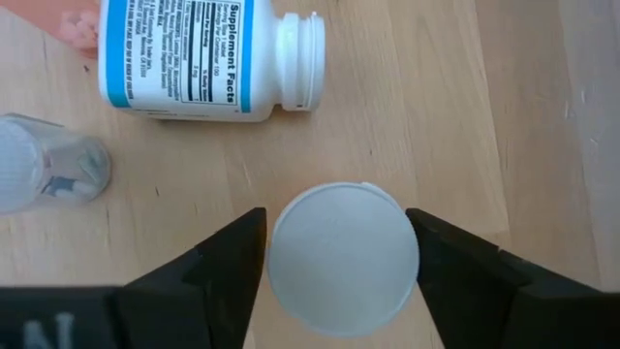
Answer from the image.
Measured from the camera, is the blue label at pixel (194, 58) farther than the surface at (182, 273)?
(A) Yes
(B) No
(A)
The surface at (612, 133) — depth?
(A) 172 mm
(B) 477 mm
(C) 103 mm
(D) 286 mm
(A)
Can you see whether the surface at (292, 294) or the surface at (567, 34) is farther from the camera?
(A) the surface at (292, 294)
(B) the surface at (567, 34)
(B)
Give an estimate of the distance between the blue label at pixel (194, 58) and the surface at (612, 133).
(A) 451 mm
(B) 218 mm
(B)
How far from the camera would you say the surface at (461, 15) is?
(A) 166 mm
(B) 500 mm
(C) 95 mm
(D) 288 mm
(A)
